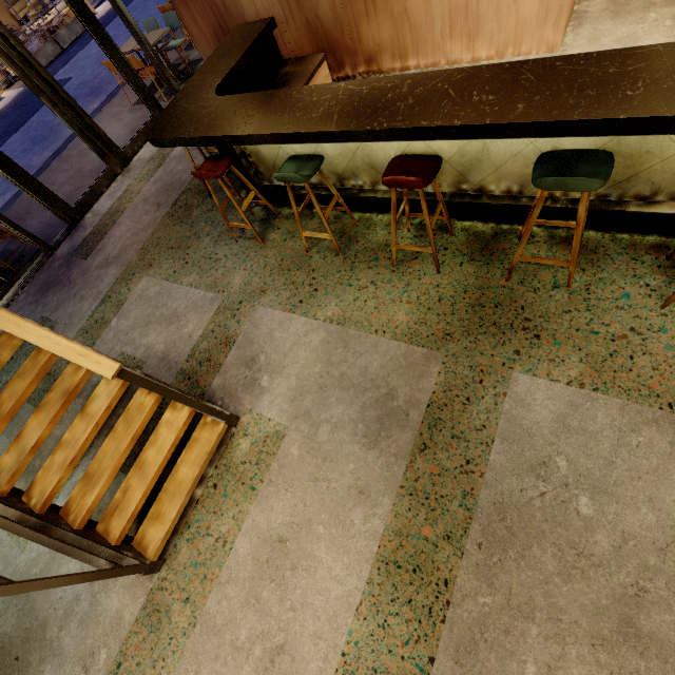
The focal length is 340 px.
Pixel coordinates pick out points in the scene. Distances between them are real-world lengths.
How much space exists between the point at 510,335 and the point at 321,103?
238 cm

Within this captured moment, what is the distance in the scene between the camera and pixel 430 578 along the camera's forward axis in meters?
2.09

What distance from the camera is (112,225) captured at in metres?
5.43

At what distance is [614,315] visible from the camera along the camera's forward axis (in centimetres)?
243

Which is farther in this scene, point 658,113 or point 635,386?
point 635,386

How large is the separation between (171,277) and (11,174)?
3251 mm

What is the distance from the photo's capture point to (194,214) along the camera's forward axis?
480 cm

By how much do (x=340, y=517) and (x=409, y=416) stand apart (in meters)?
0.88

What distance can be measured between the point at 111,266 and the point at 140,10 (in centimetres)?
1569

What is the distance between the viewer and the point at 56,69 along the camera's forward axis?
44.8 feet

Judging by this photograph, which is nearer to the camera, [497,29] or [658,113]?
[658,113]

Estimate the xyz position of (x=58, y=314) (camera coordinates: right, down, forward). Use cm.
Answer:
(-393, -32, 475)

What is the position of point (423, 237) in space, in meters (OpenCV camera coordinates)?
(0.84, -0.98, 3.30)

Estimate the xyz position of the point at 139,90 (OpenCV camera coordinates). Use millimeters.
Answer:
(-3621, -4529, 6180)

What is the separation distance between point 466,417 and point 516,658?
131 centimetres

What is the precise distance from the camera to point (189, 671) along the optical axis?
2.28m

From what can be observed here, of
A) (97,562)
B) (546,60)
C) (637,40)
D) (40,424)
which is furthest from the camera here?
(637,40)

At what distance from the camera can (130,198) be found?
5.64 meters

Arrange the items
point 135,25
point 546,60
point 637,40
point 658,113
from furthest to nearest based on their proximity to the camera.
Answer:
1. point 135,25
2. point 637,40
3. point 546,60
4. point 658,113

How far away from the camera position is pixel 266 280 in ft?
12.3

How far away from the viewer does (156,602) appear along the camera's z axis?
100 inches

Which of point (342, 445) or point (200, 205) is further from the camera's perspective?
point (200, 205)

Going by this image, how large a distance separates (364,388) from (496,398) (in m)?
0.99
